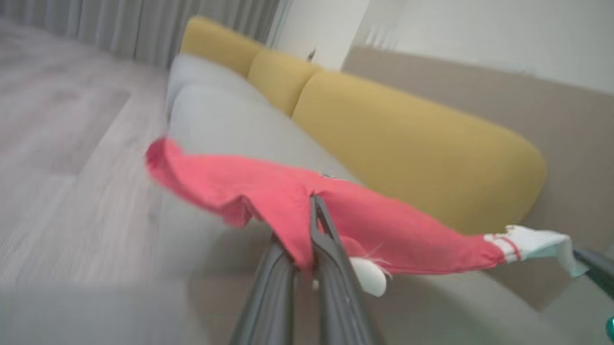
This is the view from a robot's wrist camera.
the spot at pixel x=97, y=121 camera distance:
1.17 m
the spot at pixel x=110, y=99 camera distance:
1.47 m
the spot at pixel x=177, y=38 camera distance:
2.83 m
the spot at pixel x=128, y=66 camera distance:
2.33 m
